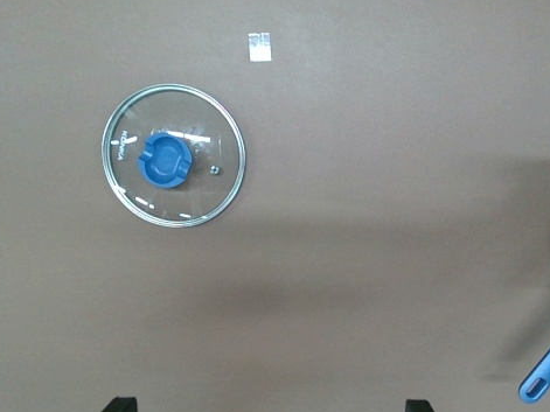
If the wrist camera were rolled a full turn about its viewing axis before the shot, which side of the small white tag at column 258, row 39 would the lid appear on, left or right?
left
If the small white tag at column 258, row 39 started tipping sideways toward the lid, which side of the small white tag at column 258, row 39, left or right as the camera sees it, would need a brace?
left
